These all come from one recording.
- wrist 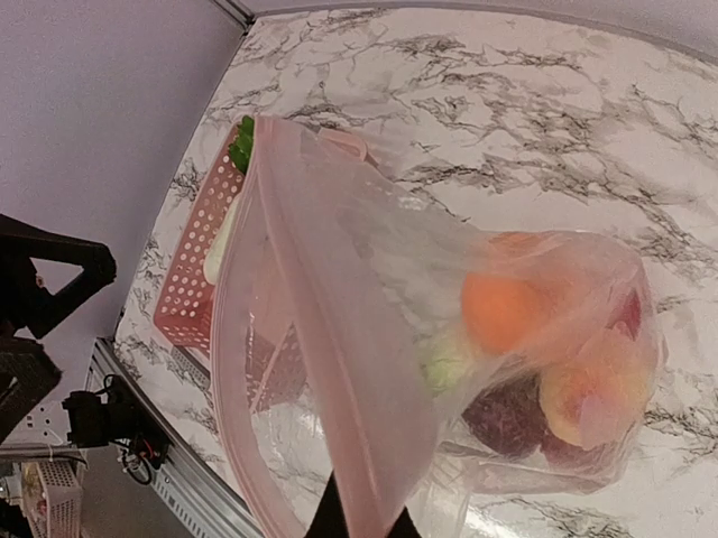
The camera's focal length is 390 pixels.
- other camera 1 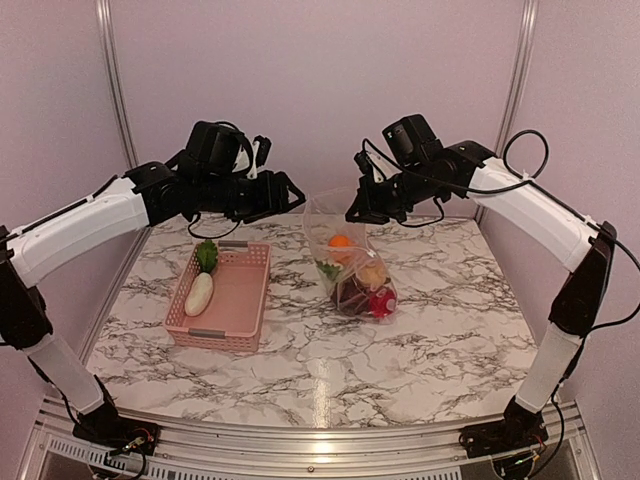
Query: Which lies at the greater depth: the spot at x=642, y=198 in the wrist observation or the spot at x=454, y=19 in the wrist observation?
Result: The spot at x=454, y=19 in the wrist observation.
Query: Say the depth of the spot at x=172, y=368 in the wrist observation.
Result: It's roughly 53.8 centimetres from the lens.
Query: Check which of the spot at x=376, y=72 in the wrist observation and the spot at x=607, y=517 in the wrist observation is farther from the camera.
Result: I'd go with the spot at x=376, y=72 in the wrist observation.
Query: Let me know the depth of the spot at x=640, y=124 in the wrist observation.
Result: Maybe 29.2 centimetres.
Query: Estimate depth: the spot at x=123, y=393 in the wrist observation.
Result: The depth is 57.8 centimetres.
